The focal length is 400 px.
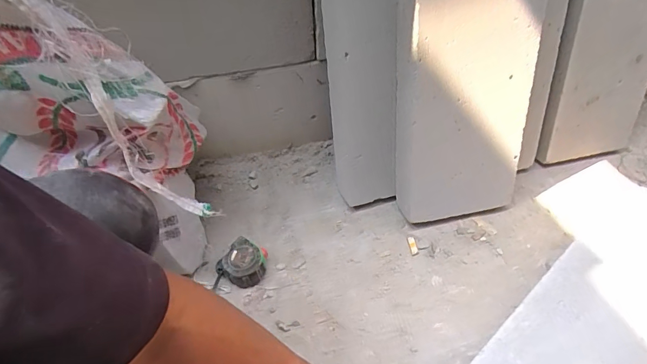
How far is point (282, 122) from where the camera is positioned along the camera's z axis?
881 mm

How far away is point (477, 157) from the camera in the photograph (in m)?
0.682

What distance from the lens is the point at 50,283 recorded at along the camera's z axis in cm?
21.1

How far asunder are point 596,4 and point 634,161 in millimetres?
373

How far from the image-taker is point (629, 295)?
0.550 metres

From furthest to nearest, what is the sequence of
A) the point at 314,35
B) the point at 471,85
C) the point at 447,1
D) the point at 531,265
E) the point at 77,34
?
the point at 314,35 → the point at 531,265 → the point at 471,85 → the point at 447,1 → the point at 77,34

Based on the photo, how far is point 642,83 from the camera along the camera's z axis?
0.800 m

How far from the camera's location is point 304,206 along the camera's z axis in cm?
81.7

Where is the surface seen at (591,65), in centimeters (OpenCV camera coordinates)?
(50.5, -21.9, 75.3)

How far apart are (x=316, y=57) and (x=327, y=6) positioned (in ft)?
0.338

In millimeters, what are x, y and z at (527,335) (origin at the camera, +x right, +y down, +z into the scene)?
(263, 198, 514)

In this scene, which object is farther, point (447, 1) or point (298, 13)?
point (298, 13)

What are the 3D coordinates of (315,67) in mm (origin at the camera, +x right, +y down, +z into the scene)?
(-17, -230, 807)

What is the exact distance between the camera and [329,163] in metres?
0.920

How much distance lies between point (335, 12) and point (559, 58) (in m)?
0.417

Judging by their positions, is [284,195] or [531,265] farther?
[284,195]

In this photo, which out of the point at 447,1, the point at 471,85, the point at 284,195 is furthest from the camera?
the point at 284,195

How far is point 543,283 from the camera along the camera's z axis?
1.872 feet

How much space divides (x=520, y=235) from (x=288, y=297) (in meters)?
0.434

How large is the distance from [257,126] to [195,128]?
24.5cm

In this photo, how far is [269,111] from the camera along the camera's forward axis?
0.856m

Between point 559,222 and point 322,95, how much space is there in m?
0.529
